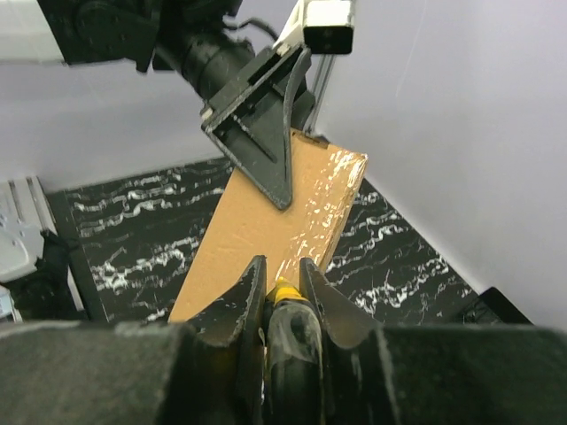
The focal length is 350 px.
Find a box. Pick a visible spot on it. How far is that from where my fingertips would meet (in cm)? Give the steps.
Where the fingertips would meet: pixel (282, 261), depth ≈ 14.9 cm
Box: pixel (249, 227), depth ≈ 27.0 cm
Ahead = object depth − fingertip depth = 27.0 − 14.9 = 12.1 cm
Right of the fingertips ≈ -2.7 cm
Down from the fingertips ≈ -1.0 cm
Distance = √(ahead² + right² + down²) = √(12.1² + (-2.7)² + (-1.0)²) = 12.4 cm
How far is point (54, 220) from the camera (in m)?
0.67
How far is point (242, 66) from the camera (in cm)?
28.4
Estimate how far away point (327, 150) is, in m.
0.27
